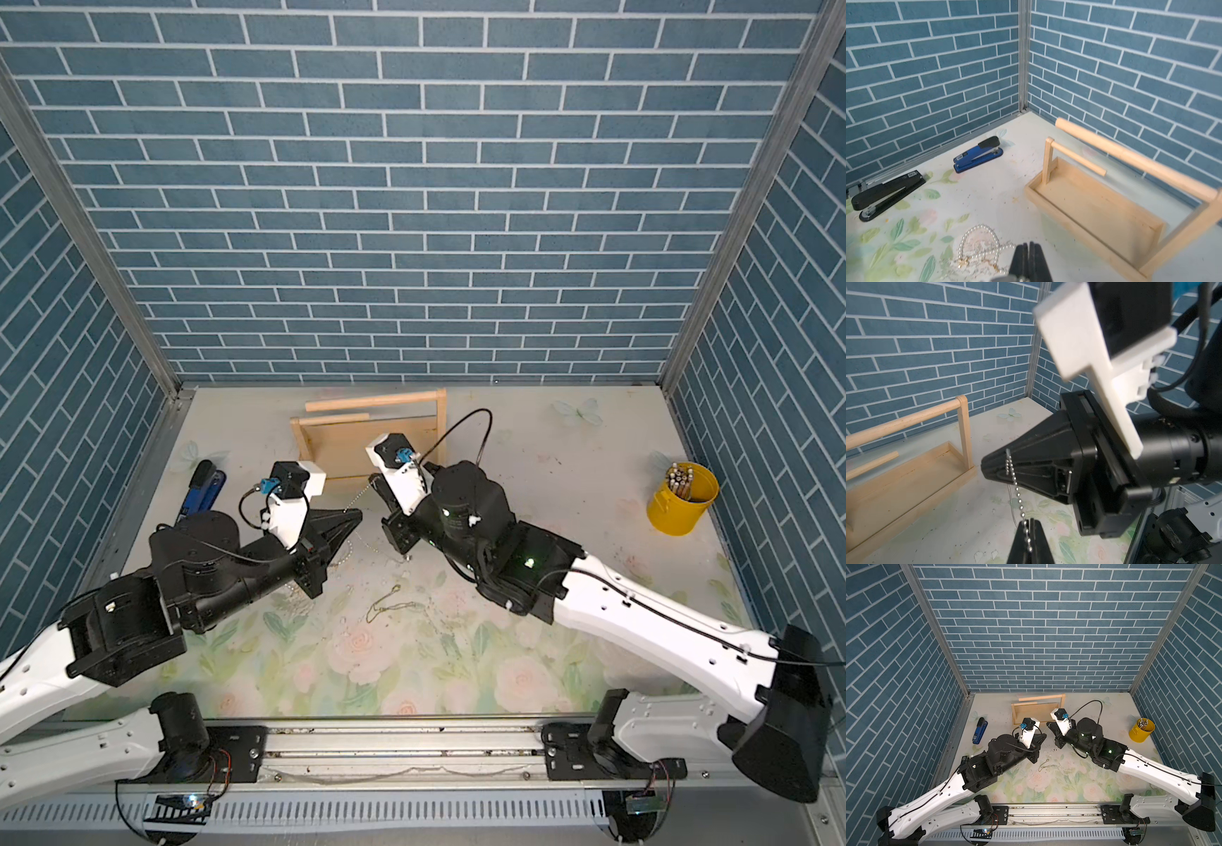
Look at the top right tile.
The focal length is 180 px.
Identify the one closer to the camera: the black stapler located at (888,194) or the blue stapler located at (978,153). I'd say the black stapler.
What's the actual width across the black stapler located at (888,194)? Somewhere near 6.1cm.
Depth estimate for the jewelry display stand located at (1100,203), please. It's about 49.7cm away.
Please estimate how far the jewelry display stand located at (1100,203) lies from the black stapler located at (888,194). ~53.8cm
